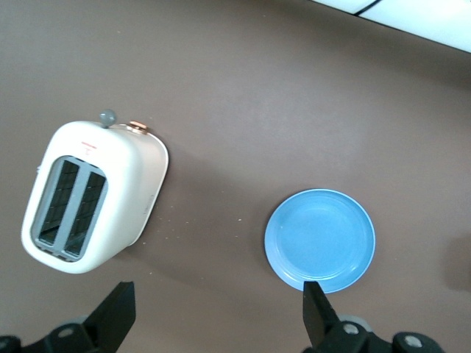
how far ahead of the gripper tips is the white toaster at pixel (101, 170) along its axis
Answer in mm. 236
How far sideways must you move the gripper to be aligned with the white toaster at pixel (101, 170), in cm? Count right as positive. -17.9
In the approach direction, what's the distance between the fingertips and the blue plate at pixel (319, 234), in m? 0.371
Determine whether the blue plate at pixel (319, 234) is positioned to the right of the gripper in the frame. yes
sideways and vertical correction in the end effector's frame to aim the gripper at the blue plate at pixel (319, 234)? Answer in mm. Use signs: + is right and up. 165, -76
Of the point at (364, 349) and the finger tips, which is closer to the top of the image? the finger tips
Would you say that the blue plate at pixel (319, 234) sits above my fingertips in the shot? yes
